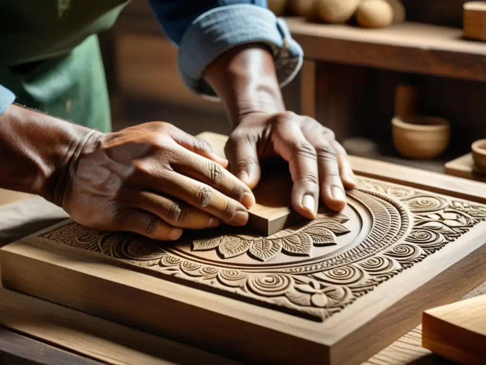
Compare the depth of the wooden mortar at (421, 136) and the carved wooden panel at (301, 249). Which is farther? Use a full sentence.
Answer:
Between the wooden mortar at (421, 136) and the carved wooden panel at (301, 249), the object deeper in the scene is the wooden mortar.
How far back from the lens is the spot at pixel (444, 237), in cm? Use a full sentence.
Answer:
The range from the camera to the spot at pixel (444, 237) is 114 cm.
Distance of the carved wooden panel at (301, 249) relative to the wooden mortar at (421, 136), in cm? Use a full sentence.
Answer:
Between the wooden mortar at (421, 136) and the carved wooden panel at (301, 249), the distance is 63 cm.
The spot at pixel (444, 237) and the spot at pixel (367, 239): distance, in cm? Use a full sentence.
Answer:
The straight-line distance between the spot at pixel (444, 237) and the spot at pixel (367, 239) is 8 cm.
I want the one farther from the camera, the spot at pixel (210, 60) or the spot at pixel (367, 239). Use a full sentence.
Answer:
Measured from the camera, the farther of the spot at pixel (210, 60) and the spot at pixel (367, 239) is the spot at pixel (210, 60).
depth from camera for the spot at pixel (477, 152)
Use cm. Use a full sentence.
Answer:
Relative to the camera, the spot at pixel (477, 152) sits at a depth of 136 cm.
